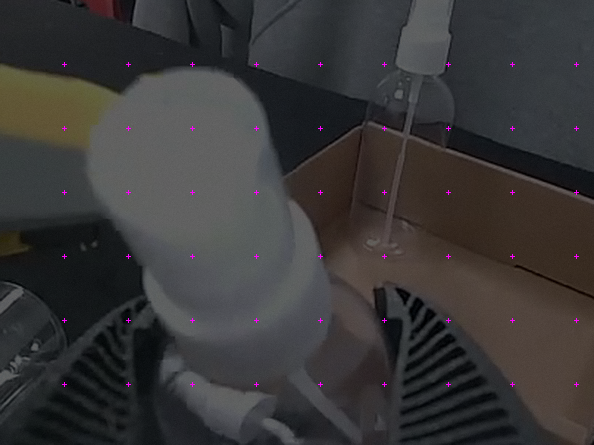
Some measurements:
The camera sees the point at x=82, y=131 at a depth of 8.6 cm.
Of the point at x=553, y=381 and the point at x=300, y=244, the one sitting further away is the point at x=553, y=381.
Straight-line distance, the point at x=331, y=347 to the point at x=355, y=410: 1.1 cm.
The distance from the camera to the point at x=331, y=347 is 10.6 cm.
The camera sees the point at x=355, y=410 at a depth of 10.8 cm.
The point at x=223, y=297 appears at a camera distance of 8.6 cm.
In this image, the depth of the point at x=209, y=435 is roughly 10.5 cm.
